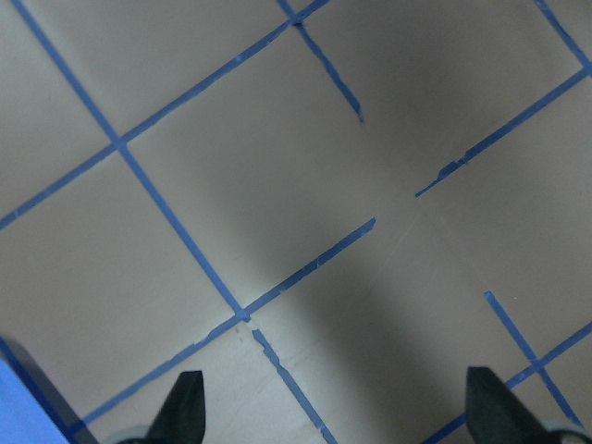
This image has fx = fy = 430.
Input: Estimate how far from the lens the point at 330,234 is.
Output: 48.0 centimetres, roughly.
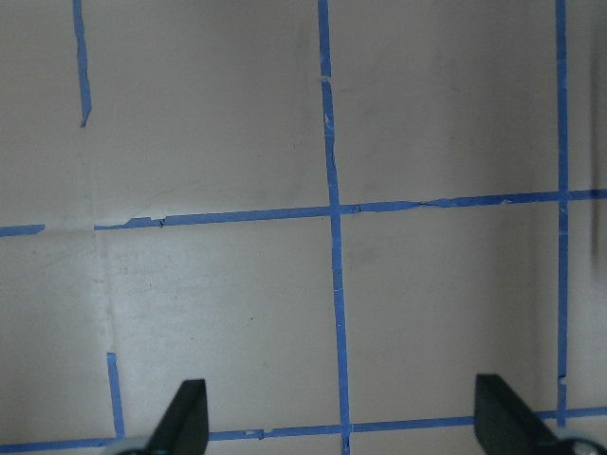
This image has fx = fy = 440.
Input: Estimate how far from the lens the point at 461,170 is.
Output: 45.2 centimetres, roughly.
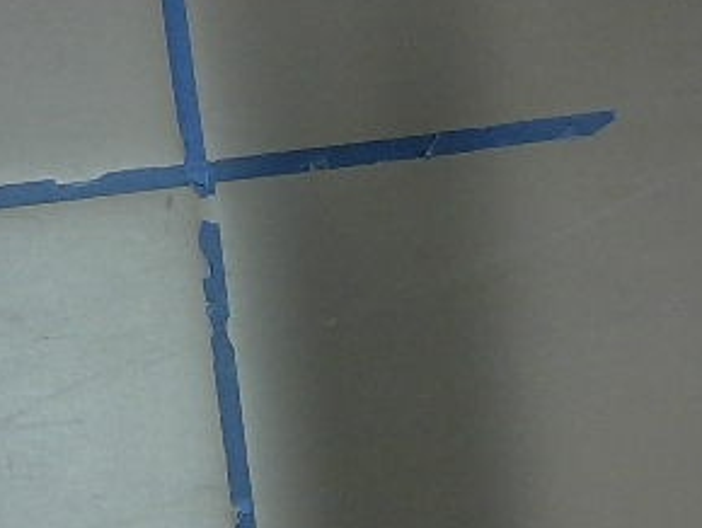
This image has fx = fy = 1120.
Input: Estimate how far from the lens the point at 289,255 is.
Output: 49.8 centimetres, roughly.
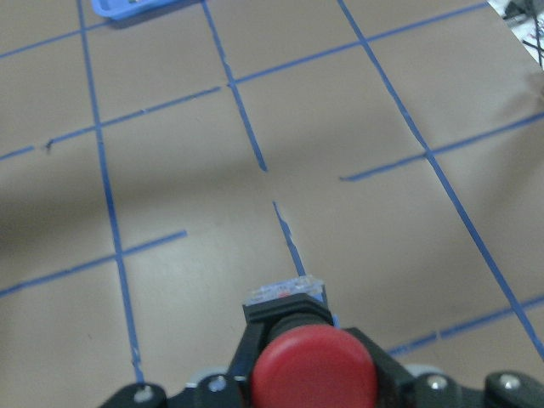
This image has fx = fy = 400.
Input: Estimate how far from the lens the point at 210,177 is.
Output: 60.5 centimetres, roughly.
